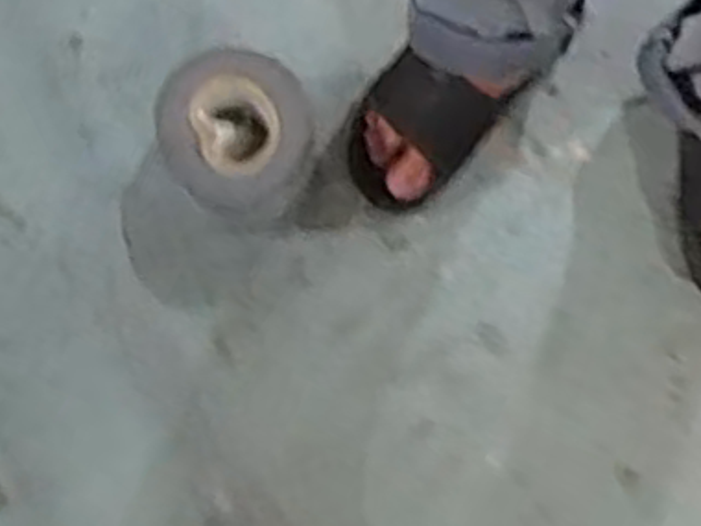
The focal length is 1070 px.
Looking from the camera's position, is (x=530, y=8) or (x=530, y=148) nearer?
(x=530, y=8)

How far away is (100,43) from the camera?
104.0cm

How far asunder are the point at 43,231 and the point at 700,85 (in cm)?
60.1

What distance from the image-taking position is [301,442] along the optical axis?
96.3 cm

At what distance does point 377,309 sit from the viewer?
997mm

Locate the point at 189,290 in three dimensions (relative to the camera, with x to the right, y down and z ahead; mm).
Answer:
(-147, 25, 980)

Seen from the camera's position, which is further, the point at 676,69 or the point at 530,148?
the point at 530,148

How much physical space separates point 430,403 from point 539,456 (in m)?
0.099

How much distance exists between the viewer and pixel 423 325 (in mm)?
996

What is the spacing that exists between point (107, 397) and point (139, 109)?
27.5cm

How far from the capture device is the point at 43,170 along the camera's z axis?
1018mm

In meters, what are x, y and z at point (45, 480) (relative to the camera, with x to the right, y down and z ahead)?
(-0.271, 0.192, 0.959)

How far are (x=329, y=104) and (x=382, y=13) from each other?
117 mm

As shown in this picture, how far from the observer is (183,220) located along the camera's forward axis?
0.985 meters

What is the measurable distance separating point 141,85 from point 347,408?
1.198ft

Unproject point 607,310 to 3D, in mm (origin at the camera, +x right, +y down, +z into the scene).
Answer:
(224, 40, 986)

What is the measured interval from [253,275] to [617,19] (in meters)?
0.439

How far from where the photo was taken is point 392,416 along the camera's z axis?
0.973 metres

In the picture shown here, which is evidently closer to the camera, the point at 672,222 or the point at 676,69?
the point at 676,69

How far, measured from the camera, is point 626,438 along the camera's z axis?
3.191 ft

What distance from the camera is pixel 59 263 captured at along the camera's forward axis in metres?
0.996
